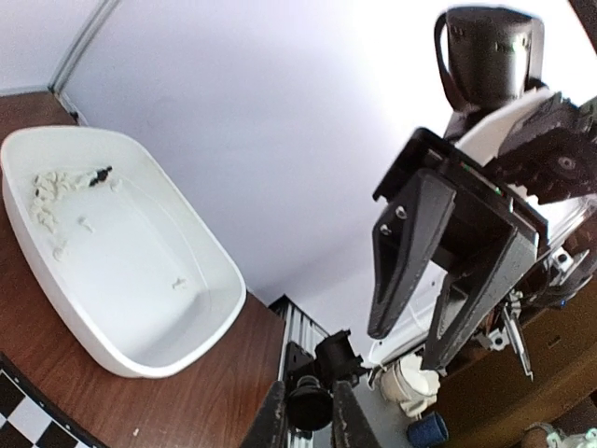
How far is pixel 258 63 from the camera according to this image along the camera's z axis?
1.627 ft

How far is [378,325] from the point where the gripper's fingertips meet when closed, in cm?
5.1

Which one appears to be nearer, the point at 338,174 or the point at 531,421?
the point at 338,174

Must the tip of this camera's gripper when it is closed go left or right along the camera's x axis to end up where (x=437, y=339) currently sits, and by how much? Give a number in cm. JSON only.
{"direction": "right", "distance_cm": 6.5}

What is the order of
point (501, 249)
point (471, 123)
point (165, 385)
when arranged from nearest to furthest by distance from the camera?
point (501, 249)
point (471, 123)
point (165, 385)

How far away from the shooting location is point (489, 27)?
0.129m

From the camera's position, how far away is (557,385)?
1679mm

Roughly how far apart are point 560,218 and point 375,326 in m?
0.769

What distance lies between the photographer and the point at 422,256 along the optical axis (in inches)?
5.23

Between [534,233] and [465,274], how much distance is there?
0.151 ft

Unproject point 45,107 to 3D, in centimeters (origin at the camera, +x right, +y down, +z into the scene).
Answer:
(-49.1, -23.6, 41.5)

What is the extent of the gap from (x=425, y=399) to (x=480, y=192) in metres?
0.745

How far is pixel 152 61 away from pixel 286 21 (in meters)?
0.264

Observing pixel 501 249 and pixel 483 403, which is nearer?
pixel 501 249

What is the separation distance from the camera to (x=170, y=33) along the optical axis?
0.467 meters

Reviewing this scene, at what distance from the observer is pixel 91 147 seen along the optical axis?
401mm

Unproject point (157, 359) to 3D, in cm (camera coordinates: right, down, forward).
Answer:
(-17.1, 14.4, 31.0)

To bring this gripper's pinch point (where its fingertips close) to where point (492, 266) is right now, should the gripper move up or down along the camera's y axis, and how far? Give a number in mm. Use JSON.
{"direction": "up", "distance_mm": 37}

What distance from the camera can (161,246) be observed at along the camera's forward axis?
1.573 ft

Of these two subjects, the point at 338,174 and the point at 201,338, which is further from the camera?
the point at 338,174

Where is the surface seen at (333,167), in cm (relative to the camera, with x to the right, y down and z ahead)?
(4.9, -12.2, 57.3)

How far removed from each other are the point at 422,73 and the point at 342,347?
490 mm

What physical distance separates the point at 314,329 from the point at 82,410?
0.542m

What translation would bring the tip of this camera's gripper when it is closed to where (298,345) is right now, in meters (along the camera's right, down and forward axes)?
(-0.017, 0.170, 0.505)

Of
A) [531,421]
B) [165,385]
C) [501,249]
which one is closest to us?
[501,249]

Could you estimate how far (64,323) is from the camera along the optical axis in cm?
26.8

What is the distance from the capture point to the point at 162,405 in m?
0.305
